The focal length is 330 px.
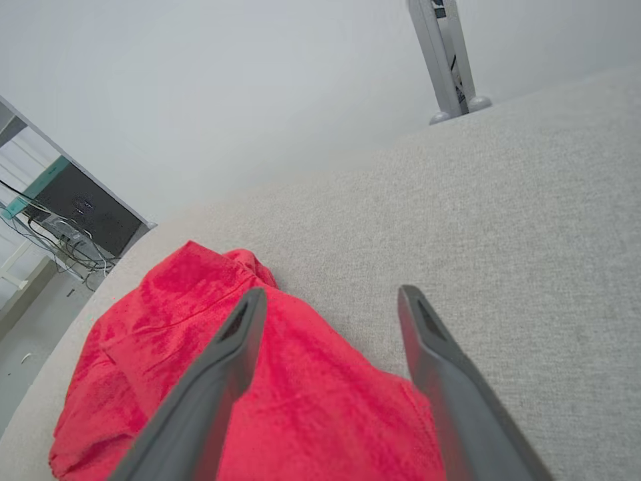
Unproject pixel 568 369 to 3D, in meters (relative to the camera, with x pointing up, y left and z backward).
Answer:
(-0.061, -0.118, -0.146)

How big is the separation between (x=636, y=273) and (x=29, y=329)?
2383 millimetres

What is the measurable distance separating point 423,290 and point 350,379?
0.266 ft

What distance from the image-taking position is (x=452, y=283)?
20.9cm

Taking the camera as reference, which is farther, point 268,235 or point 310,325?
point 268,235

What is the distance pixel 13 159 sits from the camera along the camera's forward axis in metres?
2.158

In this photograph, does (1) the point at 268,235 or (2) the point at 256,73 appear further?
(2) the point at 256,73

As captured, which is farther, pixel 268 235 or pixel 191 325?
pixel 268 235

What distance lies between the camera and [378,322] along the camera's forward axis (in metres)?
0.216

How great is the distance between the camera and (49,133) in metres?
0.892

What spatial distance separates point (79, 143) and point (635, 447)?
1156 mm

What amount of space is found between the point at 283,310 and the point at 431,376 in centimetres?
14.1

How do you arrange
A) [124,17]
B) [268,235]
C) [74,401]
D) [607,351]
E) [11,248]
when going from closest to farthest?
[607,351], [74,401], [268,235], [124,17], [11,248]

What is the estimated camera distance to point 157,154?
875mm

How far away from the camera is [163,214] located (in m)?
1.053

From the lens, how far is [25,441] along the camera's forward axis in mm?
358

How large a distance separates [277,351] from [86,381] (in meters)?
0.152

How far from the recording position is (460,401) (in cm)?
6.4

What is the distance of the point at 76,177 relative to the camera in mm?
1638

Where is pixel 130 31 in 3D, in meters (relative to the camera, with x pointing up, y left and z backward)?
(0.399, 0.364, -0.655)

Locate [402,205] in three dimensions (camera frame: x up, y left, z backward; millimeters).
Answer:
(30, -72, -289)

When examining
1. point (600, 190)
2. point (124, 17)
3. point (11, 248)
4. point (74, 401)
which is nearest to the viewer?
point (600, 190)

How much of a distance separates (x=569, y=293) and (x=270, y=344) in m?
0.172
